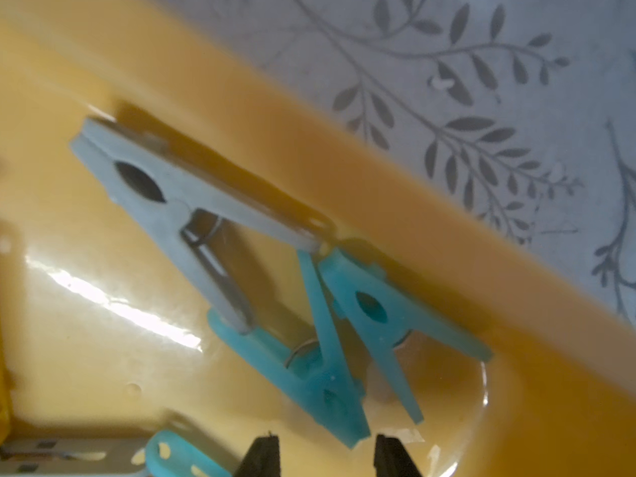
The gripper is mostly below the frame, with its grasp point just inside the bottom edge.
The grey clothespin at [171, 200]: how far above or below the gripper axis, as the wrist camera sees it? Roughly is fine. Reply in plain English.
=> Shift 3 inches up to line up.
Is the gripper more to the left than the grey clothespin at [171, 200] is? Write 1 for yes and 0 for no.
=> 0
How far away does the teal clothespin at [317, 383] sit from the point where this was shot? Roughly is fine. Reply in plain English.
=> Depth: 4 inches.
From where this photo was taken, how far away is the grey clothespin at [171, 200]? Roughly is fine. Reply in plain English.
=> Looks like 3 inches.
